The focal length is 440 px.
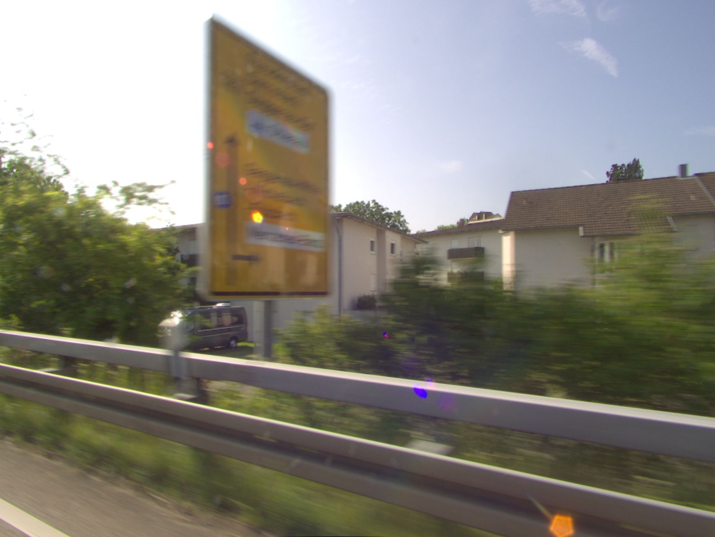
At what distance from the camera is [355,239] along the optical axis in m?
31.1

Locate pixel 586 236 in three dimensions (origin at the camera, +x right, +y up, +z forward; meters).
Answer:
(11.82, 1.59, 23.56)

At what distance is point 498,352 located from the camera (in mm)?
3936

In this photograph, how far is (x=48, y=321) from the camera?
22.9 feet

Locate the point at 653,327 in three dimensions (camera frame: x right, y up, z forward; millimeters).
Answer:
(2726, -529, 4225)

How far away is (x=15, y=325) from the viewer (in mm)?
6497

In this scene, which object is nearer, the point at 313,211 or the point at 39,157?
the point at 313,211

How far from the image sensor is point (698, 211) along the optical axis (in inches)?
918

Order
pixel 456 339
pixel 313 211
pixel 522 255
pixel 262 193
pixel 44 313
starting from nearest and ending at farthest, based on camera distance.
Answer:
pixel 456 339, pixel 262 193, pixel 313 211, pixel 44 313, pixel 522 255

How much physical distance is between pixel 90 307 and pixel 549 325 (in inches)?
277

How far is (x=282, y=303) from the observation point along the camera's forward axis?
5.61 m

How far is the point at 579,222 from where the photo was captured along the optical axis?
25194 millimetres

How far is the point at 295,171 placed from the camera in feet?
19.3

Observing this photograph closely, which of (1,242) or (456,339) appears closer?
(456,339)

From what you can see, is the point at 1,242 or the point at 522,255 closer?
the point at 1,242

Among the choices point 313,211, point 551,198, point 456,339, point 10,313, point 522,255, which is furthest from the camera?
point 551,198

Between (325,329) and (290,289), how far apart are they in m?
24.2

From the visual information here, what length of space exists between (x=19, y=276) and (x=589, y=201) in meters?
28.5

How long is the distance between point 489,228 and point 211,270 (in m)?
50.0

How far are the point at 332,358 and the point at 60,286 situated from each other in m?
4.68

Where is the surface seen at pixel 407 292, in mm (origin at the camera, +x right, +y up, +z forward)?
(570, -274, 5124)

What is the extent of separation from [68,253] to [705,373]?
8.45 meters

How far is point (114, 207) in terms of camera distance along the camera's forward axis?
8.15m
